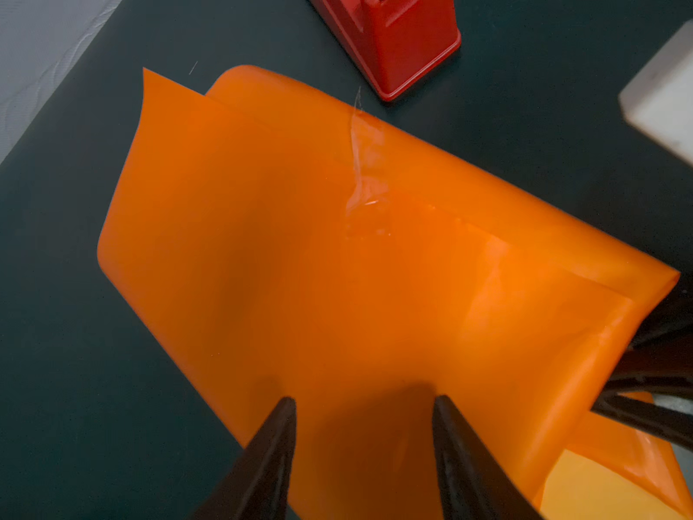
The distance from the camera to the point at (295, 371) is 0.11 m.
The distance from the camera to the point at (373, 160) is 0.11 m.
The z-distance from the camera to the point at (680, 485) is 0.12 m.
